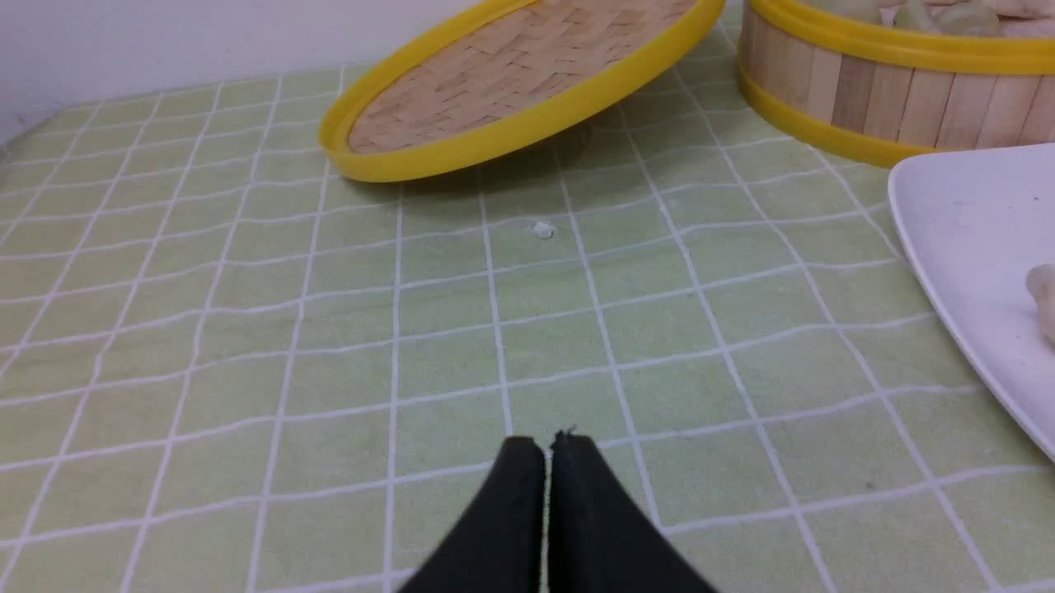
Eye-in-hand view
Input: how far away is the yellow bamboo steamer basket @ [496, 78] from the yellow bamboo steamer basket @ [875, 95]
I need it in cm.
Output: 23.5
